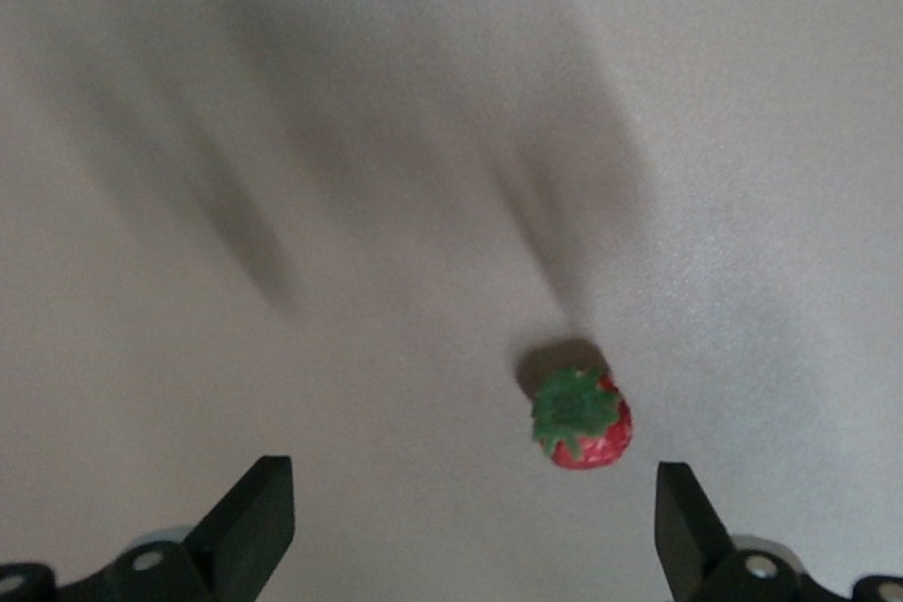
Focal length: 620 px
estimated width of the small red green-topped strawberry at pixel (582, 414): 3 cm
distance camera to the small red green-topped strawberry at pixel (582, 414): 19 cm
